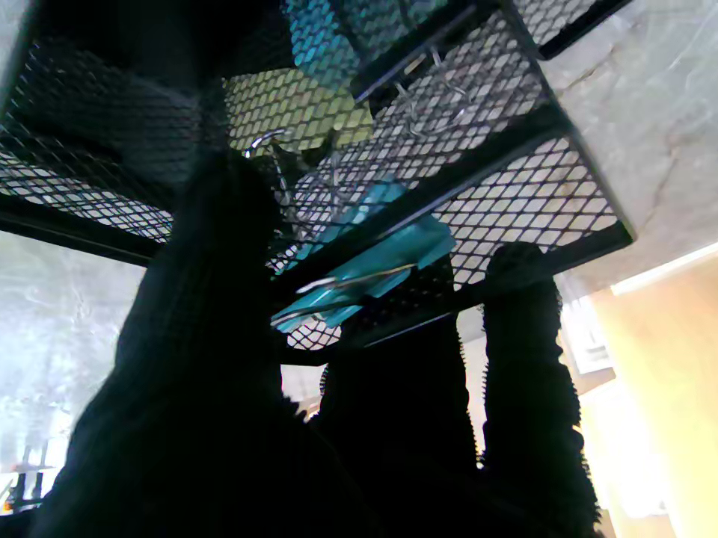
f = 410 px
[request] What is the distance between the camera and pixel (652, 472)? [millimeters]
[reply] It's 329 millimeters away.
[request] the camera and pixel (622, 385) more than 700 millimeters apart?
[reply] No.
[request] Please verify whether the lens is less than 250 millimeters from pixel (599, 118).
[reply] Yes.
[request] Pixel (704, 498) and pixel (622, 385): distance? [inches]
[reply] Just about 3.8 inches.
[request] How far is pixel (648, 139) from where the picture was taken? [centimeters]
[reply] About 21.7 centimeters from the camera.
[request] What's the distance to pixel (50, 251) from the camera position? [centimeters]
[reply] It's 21.5 centimeters away.
